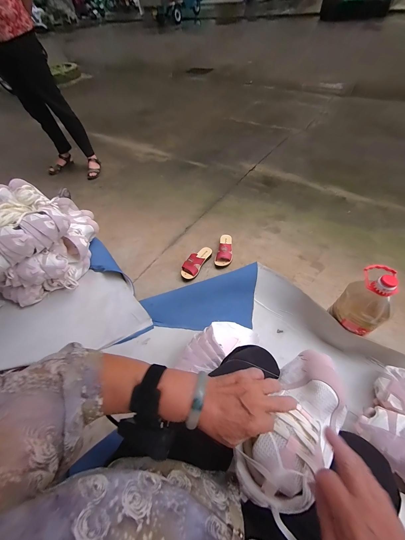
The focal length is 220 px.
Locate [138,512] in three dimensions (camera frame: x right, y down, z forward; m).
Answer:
(-0.061, 0.234, 0.212)

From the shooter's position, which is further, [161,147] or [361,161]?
[161,147]

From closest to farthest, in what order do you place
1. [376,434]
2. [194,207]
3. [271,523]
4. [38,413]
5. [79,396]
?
[38,413] → [79,396] → [271,523] → [376,434] → [194,207]

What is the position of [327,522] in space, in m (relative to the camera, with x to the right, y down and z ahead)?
(0.128, 0.260, 0.226)

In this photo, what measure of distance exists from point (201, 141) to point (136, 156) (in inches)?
27.23

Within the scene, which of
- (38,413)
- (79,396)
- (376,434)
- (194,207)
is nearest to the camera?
(38,413)

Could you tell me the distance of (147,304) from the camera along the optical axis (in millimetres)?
990

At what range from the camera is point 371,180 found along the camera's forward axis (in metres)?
1.756

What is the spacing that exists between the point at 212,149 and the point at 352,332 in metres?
2.019

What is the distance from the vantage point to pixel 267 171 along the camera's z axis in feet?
6.124

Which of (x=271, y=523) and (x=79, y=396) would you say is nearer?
(x=79, y=396)

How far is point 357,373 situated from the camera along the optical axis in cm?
79.7

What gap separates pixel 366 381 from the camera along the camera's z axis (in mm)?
779

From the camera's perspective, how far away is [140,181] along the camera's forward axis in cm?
175.8

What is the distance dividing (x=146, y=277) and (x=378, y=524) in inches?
41.08

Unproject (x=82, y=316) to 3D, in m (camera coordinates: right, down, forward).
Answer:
(-0.549, 0.211, 1.000)

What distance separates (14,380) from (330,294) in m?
1.143

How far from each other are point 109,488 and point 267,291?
909mm

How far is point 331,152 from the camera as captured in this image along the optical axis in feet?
6.183

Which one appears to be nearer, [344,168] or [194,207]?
[194,207]

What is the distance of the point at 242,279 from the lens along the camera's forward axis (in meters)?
1.030

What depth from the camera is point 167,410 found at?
25.9 centimetres

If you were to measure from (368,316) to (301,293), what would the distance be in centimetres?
26.6
